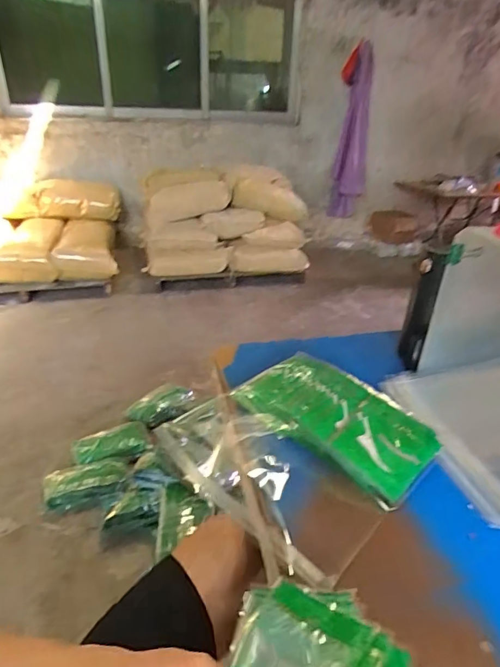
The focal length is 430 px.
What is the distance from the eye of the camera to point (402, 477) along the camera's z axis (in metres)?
0.558

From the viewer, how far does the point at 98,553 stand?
127.1 cm

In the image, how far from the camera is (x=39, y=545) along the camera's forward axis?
1.320 m

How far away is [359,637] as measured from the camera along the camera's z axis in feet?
1.210

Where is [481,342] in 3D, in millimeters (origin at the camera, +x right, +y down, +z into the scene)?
(442, 17, 828)

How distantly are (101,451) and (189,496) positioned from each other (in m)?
0.475

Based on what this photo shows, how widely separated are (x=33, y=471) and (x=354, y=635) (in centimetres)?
144.0

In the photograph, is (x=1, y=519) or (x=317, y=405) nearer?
(x=317, y=405)

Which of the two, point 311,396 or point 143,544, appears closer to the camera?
point 311,396

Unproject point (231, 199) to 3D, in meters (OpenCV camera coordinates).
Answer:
(-0.109, -0.778, 2.526)

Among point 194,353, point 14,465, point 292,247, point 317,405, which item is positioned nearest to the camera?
point 317,405

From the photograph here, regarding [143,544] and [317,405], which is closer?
[317,405]

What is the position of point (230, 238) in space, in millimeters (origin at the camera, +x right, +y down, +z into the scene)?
(-124, -592, 2703)

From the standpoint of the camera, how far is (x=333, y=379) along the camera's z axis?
2.264 feet

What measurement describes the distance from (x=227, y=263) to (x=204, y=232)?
0.256 m

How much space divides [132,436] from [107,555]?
18.16 inches

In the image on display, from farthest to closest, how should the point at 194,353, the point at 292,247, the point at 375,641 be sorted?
the point at 292,247, the point at 194,353, the point at 375,641

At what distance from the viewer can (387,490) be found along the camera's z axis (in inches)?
21.49

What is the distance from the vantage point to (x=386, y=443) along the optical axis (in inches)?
23.49

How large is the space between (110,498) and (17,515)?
0.968 ft

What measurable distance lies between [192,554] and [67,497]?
0.986 m

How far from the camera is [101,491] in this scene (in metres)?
1.408

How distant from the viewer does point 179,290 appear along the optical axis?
290.2 centimetres
